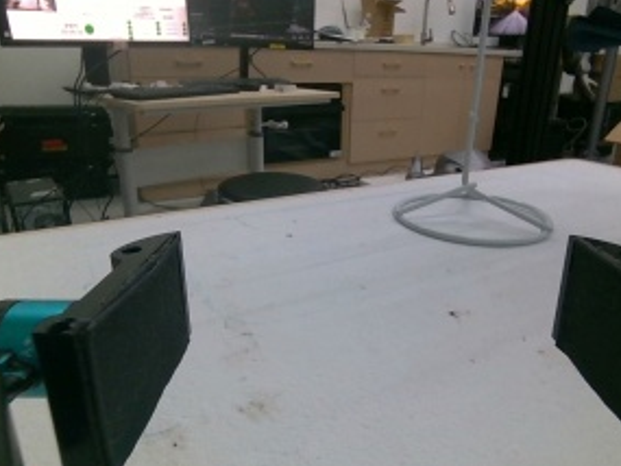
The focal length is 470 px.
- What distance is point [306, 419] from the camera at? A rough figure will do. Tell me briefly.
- Approximately 0.19 metres.
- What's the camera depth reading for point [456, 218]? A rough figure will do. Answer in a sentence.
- I'd say 0.47 metres.
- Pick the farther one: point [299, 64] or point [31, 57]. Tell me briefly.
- Farther: point [31, 57]
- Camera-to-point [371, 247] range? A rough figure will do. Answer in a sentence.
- I'd estimate 0.39 metres.
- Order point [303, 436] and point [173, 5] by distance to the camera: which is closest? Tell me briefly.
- Closer: point [303, 436]
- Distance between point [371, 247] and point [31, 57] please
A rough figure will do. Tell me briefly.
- Roughly 2.77 metres in a straight line.
